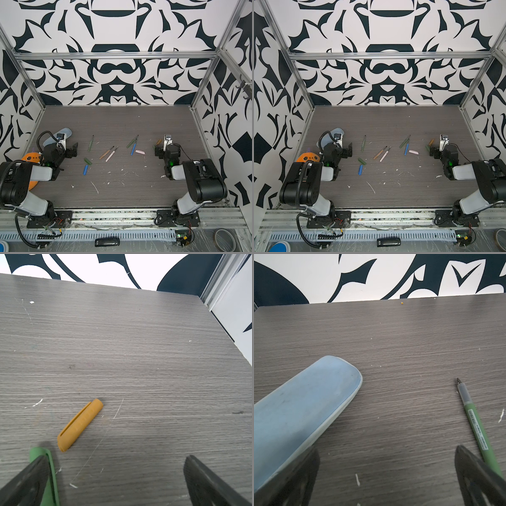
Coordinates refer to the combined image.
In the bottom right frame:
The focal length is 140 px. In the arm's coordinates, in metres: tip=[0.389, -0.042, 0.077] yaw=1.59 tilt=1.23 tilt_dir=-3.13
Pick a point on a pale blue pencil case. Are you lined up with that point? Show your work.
Pale blue pencil case: pixel (265, 428)
Going straight down, the gripper lands at: (383, 475)
Offset right in the picture ~ -0.109 m
Offset up in the picture ~ 0.028 m
Picture right, in the arm's axes = (cos(yaw), sin(yaw)) = (cos(1.59), sin(1.59)) = (-0.019, 1.000)
Picture up, in the arm's axes = (-sin(yaw), cos(yaw)) = (-1.000, -0.019)
Move = offset right * picture right + offset up * picture up = -0.109 * (-0.019, 1.000) + 0.028 * (-1.000, -0.019) = (-0.026, -0.110) m
New position = tip + move = (0.389, -0.042) + (-0.026, -0.110) = (0.363, -0.152) m
Length of the move = sqrt((-0.026)**2 + (-0.110)**2) = 0.113 m
Lined up (within 0.02 m)? 0.113 >= 0.02, so no
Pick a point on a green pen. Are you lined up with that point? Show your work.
Green pen: pixel (476, 426)
Going straight down, the gripper lands at: (383, 475)
Offset right in the picture ~ 0.110 m
Offset up in the picture ~ 0.043 m
Picture right, in the arm's axes = (cos(yaw), sin(yaw)) = (cos(1.59), sin(1.59)) = (-0.019, 1.000)
Picture up, in the arm's axes = (-sin(yaw), cos(yaw)) = (-1.000, -0.019)
Move = offset right * picture right + offset up * picture up = 0.110 * (-0.019, 1.000) + 0.043 * (-1.000, -0.019) = (-0.045, 0.109) m
New position = tip + move = (0.389, -0.042) + (-0.045, 0.109) = (0.344, 0.067) m
Length of the move = sqrt((-0.045)**2 + 0.109**2) = 0.118 m
Lined up (within 0.02 m)? 0.118 >= 0.02, so no
